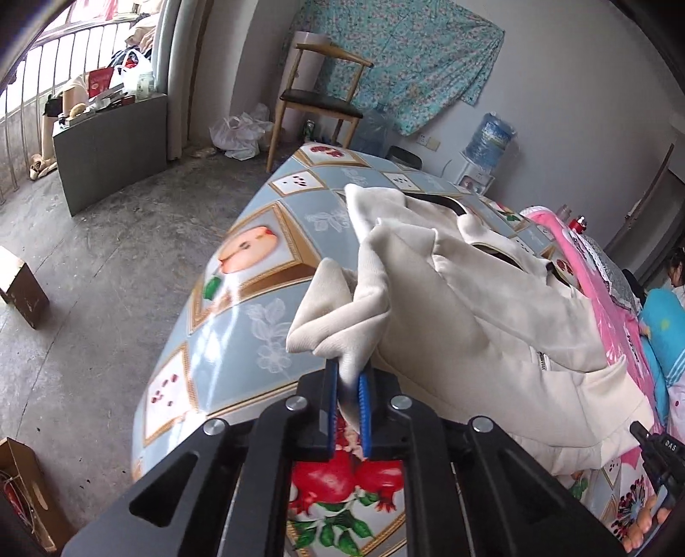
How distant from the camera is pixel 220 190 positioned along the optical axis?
1.02 m

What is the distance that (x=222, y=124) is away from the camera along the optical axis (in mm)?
1127

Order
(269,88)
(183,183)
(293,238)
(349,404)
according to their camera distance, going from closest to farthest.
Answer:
1. (349,404)
2. (293,238)
3. (183,183)
4. (269,88)

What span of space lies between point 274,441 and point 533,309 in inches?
14.22

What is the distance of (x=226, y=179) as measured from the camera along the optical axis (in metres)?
1.09

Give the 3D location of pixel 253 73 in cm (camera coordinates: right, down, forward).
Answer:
(-51.4, -123.6, 107.1)

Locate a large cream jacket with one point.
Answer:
(463, 326)

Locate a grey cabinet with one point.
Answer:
(116, 142)

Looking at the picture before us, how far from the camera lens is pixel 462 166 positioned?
5.251ft

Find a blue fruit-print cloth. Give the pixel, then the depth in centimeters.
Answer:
(240, 326), 17.9 centimeters

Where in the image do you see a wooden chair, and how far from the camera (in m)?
(321, 94), 1.143 m

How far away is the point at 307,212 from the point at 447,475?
279mm

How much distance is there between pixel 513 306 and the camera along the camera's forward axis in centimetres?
28.1

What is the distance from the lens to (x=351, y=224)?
294 mm

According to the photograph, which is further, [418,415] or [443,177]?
[443,177]

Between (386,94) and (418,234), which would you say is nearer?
(418,234)

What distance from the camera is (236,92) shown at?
1.07 meters

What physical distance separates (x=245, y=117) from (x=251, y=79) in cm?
25.9

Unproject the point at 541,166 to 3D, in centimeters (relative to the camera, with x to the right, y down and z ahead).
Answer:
(156.7, -96.4, 146.3)

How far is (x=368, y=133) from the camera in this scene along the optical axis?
4.893 ft

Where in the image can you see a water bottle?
(490, 142)

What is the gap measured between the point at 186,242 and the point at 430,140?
1.71m
